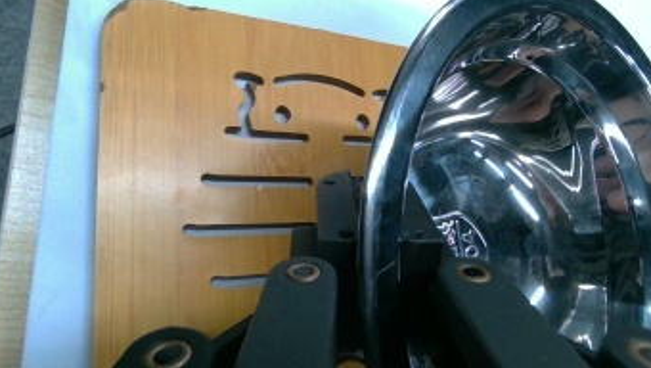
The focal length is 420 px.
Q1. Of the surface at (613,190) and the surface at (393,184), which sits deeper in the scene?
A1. The surface at (613,190)

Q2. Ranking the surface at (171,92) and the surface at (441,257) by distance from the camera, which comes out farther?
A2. The surface at (171,92)

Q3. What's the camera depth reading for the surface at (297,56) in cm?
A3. Roughly 14.8 cm

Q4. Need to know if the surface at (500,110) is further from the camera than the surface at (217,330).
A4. Yep

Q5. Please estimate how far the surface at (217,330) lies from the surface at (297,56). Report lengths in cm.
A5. Roughly 9.4 cm

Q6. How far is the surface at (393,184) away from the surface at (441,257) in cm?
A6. Roughly 1.6 cm

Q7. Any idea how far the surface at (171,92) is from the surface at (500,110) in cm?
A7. Roughly 11.1 cm

